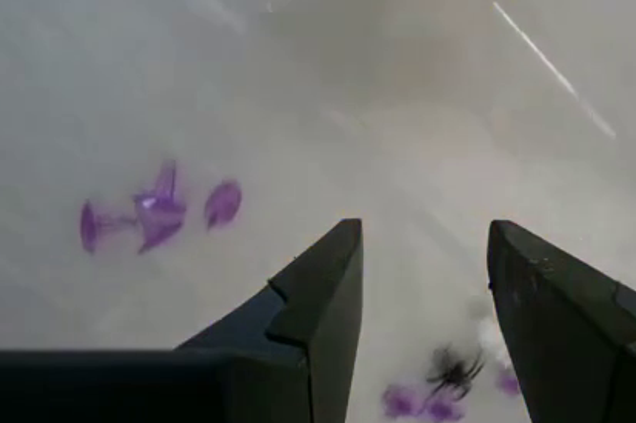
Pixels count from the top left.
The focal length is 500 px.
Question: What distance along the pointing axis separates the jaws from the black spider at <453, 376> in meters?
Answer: 0.122 m

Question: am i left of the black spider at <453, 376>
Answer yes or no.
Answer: yes

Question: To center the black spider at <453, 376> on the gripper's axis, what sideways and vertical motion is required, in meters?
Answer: right 0.024 m, down 0.152 m

